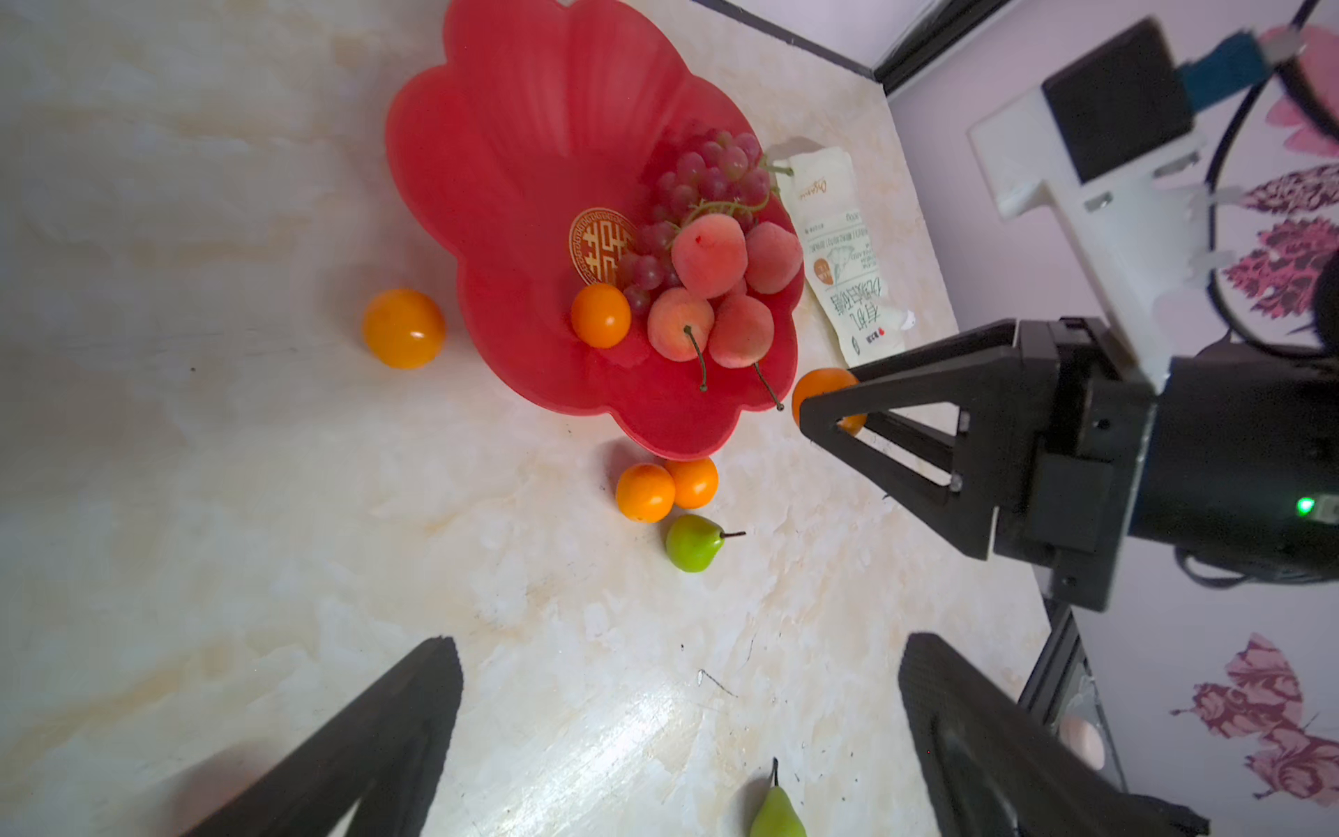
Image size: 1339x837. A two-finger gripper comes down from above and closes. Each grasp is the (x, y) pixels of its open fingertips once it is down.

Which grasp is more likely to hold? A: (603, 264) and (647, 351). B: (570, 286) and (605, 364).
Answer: B

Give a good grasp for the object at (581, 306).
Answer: [[561, 282], [618, 364]]

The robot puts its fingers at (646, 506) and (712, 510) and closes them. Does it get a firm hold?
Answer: No

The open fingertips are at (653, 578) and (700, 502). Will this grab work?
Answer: Yes

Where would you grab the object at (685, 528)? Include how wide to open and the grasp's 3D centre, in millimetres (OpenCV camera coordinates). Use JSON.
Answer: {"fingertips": [[665, 598], [698, 495]], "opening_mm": 60, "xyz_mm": [4, 80, 278]}

